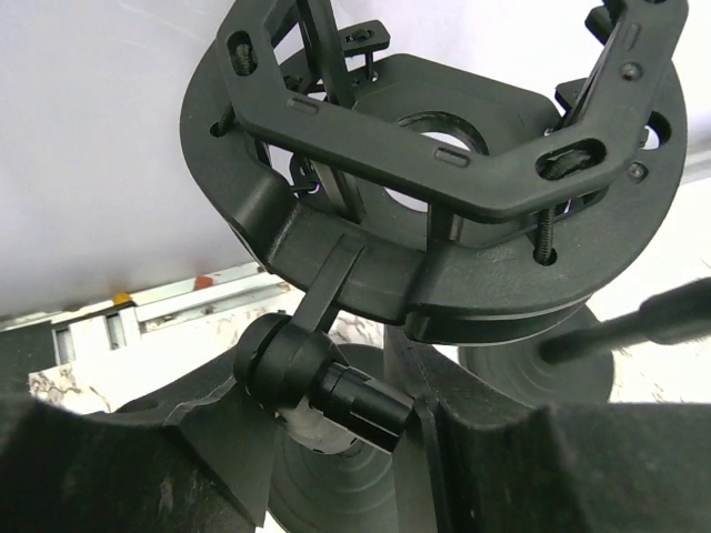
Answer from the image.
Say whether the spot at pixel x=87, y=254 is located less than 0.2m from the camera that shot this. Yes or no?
No
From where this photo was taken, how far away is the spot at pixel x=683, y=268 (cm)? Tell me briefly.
The distance from the camera to the spot at pixel x=683, y=268 is 35.7cm.
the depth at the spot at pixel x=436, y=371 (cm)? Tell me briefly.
The spot at pixel x=436, y=371 sits 9.4cm from the camera.
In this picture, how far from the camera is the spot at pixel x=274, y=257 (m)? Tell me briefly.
The spot at pixel x=274, y=257 has a depth from the camera of 0.101m.
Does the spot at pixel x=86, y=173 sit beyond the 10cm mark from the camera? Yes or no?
Yes
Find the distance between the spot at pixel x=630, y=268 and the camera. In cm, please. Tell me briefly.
Looking through the camera, the spot at pixel x=630, y=268 is about 34.7cm away.
